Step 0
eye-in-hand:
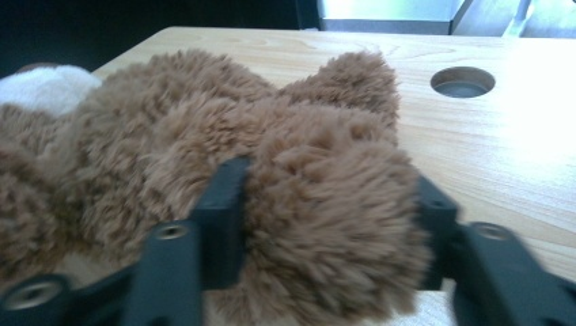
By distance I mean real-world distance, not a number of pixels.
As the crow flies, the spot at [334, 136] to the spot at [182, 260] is 5 cm.
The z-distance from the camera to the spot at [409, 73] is 29 cm.
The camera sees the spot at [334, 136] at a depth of 9 cm.
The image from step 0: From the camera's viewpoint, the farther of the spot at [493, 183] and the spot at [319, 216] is the spot at [493, 183].
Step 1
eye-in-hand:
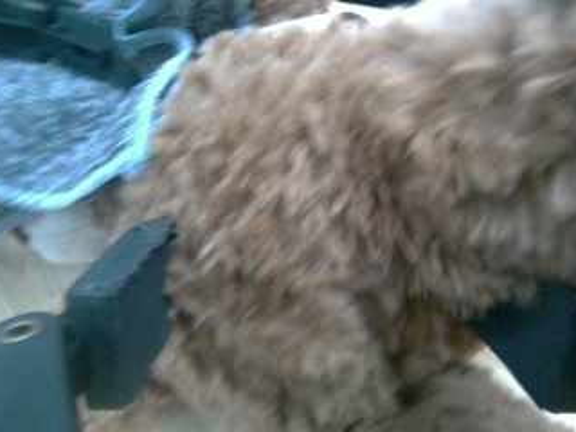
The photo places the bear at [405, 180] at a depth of 8 cm.
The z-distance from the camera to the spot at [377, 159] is 8 cm.
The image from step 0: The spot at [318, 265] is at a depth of 7 cm.
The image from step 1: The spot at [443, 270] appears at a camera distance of 8 cm.
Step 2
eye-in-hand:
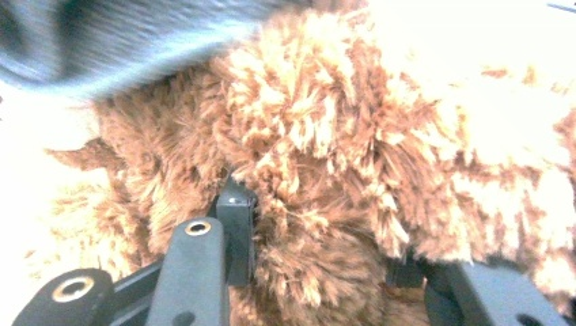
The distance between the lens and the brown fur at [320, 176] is 7 cm.
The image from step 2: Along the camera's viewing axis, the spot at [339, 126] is 7 cm out.
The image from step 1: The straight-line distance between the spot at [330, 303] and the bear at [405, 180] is 3 cm.
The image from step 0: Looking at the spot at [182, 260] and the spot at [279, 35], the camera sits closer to the spot at [182, 260].
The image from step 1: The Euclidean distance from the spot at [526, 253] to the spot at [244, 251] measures 6 cm.
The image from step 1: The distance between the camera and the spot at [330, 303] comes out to 9 cm.
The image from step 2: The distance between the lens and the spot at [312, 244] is 7 cm.
